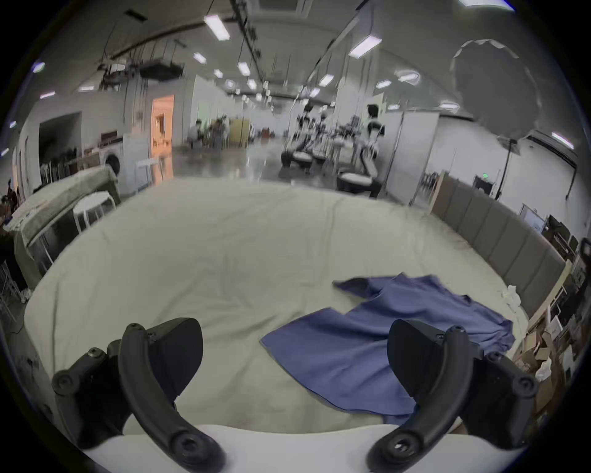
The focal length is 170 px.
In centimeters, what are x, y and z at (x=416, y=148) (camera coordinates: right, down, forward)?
(206.6, -150.8, 226.4)

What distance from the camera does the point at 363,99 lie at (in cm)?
453.3

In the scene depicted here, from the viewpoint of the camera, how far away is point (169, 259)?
0.345 metres

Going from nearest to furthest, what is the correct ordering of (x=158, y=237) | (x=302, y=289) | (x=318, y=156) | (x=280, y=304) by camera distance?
(x=280, y=304)
(x=302, y=289)
(x=158, y=237)
(x=318, y=156)

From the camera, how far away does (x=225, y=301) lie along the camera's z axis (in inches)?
11.46

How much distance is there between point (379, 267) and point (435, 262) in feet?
1.051

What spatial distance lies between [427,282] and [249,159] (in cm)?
496.6

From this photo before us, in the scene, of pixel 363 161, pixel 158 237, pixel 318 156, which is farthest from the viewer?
pixel 318 156

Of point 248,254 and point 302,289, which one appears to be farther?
point 248,254

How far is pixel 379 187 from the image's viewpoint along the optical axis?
2.550 m

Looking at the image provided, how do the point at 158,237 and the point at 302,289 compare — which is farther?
the point at 158,237

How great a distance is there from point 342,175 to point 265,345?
273.0cm

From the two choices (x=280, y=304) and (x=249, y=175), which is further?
(x=249, y=175)

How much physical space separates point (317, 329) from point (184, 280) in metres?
0.277

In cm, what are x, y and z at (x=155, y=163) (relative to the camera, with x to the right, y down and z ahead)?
(-167.2, -88.7, 152.4)

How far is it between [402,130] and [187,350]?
155.98 inches

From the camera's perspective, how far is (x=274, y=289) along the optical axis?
13.33 inches

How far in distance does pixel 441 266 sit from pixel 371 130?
2.321 m

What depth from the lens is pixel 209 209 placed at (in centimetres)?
58.4

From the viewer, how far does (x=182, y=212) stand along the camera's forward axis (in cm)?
53.8

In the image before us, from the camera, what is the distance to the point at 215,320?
0.831 feet

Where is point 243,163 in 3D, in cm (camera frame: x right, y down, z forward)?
(-125.5, -178.1, 387.4)

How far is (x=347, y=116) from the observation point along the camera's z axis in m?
4.954
